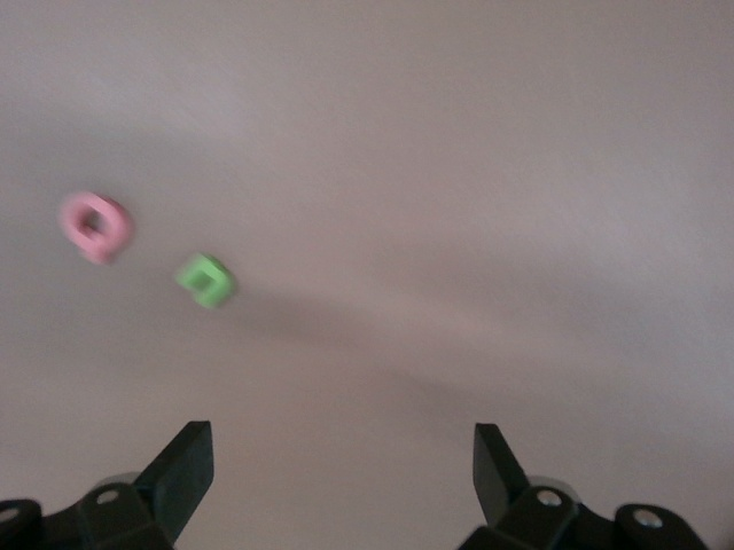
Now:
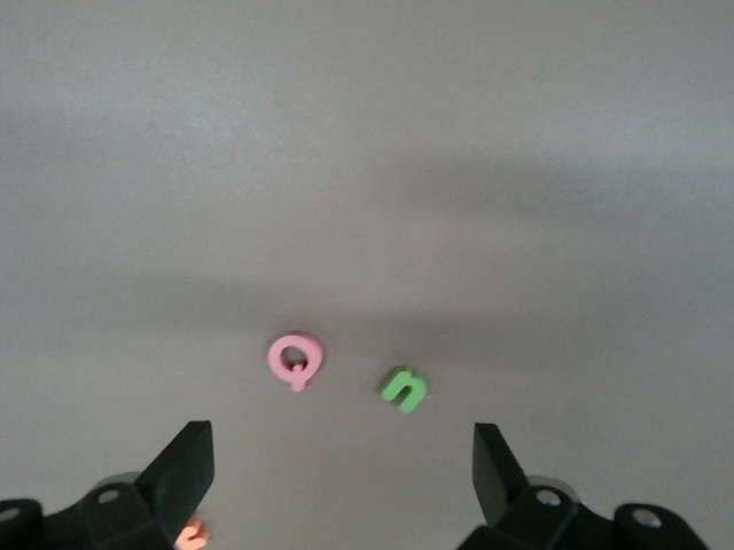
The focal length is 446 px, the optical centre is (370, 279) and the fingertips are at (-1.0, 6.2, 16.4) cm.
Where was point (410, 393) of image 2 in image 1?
[211, 286]
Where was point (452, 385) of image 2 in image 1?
[258, 288]
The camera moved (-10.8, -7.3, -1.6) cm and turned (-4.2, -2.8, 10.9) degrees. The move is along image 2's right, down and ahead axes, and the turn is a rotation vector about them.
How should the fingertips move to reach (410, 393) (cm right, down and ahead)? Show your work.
Same point in image 1: (211, 286)
Lens distortion: small
Without the rotation = (211, 286) rotated by (4.2, 2.8, -10.9) degrees = (236, 281)
Disparity in x = 236 - 410 = -174 px
Pixels from centre = 236 - 370 = -134 px
Depth = (focal length · move right - pixels from centre · move ahead) / disparity = (446 · (-10.8) - (-134) · (-1.6)) / (-174) = (-4816.8 - 214.4) / (-174) = -5031.2 / (-174) = 28.9 cm
Right of the camera = (x - centre x) · depth / focal length = (410 - 370) · 28.9 / 446 = 2.6 cm
Down from the camera = (y - centre y) · depth / focal length = (393 - 279) · 28.9 / 446 = 7.4 cm
Offset = (right, down, depth) - fingertips = (2.6, 7.4, 28.9) - (-1.0, 6.2, 16.4) = (3.6, 1.2, 12.5) cm
Would the fingertips close on that exact spot? no
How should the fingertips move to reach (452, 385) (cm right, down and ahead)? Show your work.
Same point in image 1: (258, 288)
Lens distortion: small
Without the rotation = (258, 288) rotated by (4.2, 2.8, -10.9) degrees = (281, 274)
Disparity in x = 281 - 452 = -171 px
Pixels from centre = 281 - 370 = -89 px
Depth = (focal length · move right - pixels from centre · move ahead) / disparity = (446 · (-10.8) - (-89) · (-1.6)) / (-171) = (-4816.8 - 142.4) / (-171) = -4959.2 / (-171) = 29.0 cm
Right of the camera = (x - centre x) · depth / focal length = (452 - 370) · 29.0 / 446 = 5.3 cm
Down from the camera = (y - centre y) · depth / focal length = (385 - 279) · 29.0 / 446 = 6.9 cm
Offset = (right, down, depth) - fingertips = (5.3, 6.9, 29.0) - (-1.0, 6.2, 16.4) = (6.3, 0.7, 12.6) cm
Would the fingertips close on that exact spot? no
